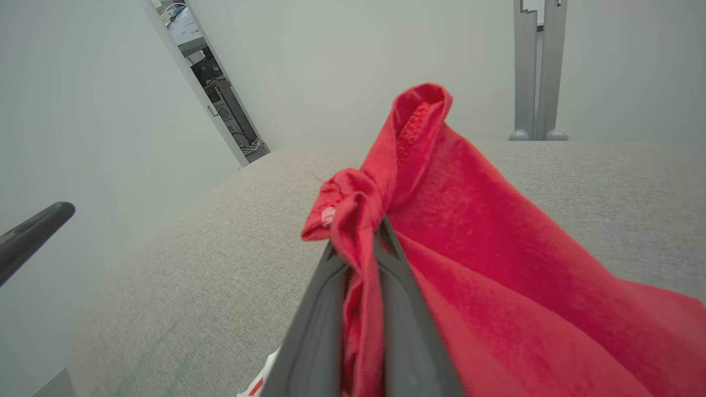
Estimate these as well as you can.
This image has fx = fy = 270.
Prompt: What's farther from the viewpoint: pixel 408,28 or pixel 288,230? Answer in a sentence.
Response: Pixel 408,28 is deeper.

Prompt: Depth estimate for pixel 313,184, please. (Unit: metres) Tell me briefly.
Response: 0.402 m or so.

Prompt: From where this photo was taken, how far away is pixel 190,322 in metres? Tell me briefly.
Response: Depth: 0.267 m.

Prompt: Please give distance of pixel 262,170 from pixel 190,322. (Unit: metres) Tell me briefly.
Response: Around 0.321 m.

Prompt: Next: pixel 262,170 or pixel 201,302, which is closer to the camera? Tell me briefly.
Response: pixel 201,302

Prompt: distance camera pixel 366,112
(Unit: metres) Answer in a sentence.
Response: I'd estimate 0.800 m.

